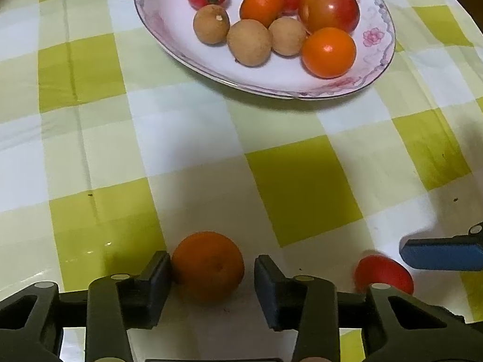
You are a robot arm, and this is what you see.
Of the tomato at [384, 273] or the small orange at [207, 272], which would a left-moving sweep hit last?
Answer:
the small orange
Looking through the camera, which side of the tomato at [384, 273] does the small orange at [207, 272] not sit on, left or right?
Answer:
right
